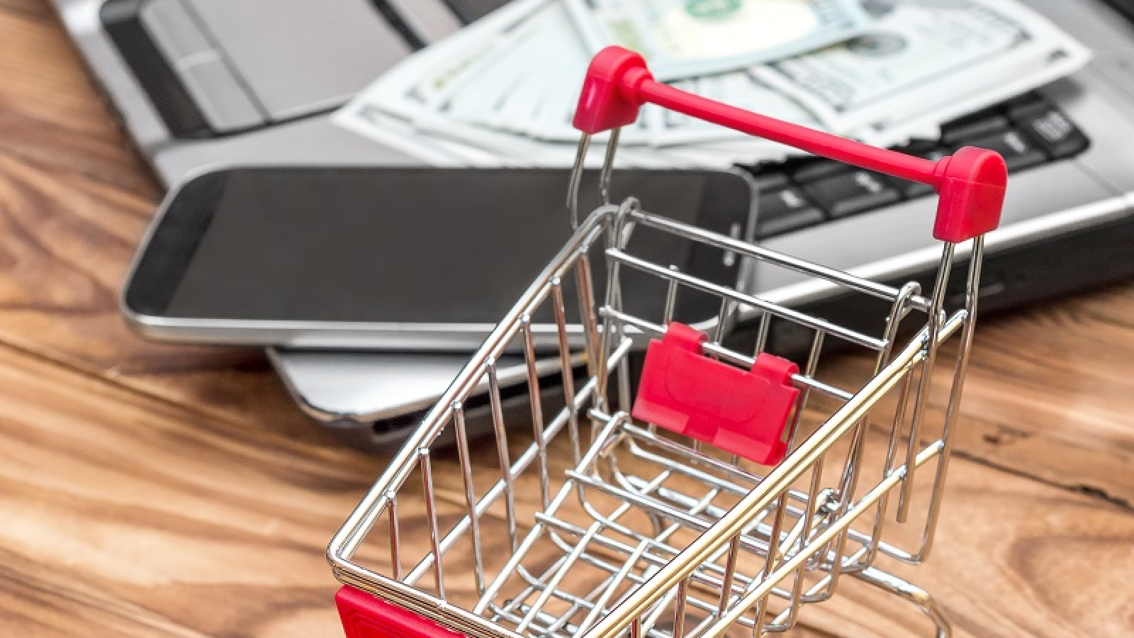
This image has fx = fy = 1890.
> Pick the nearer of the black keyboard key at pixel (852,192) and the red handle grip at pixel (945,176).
The red handle grip sits closer.
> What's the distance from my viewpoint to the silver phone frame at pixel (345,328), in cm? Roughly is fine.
Roughly 41 cm.
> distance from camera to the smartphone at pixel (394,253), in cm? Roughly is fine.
It's about 43 cm away.
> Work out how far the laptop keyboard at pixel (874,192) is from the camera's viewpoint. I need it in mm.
About 440 mm from the camera.
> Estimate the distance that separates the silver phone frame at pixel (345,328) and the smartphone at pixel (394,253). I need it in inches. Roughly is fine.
roughly 1 in
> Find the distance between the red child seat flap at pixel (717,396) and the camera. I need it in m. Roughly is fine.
The camera is 0.36 m from the red child seat flap at pixel (717,396).
